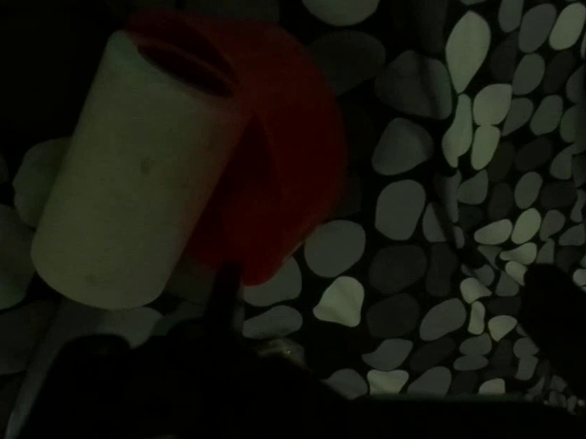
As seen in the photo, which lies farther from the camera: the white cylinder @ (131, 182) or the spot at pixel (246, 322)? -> The spot at pixel (246, 322), it's more distant.
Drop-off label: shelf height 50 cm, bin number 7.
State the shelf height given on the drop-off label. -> The shelf height on the label is 50 cm.
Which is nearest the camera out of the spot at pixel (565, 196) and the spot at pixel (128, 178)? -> The spot at pixel (128, 178) sits closer.
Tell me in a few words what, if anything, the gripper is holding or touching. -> Possibly a red object; too dark to be sure
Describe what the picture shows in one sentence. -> A dark view shows a white cylinder beside a curved red object on a surface with a grey and white pebble pattern, with dark gripper parts along the bottom.
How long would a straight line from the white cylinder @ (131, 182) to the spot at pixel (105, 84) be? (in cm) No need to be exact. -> About 4 centimeters.
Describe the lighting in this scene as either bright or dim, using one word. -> Dim
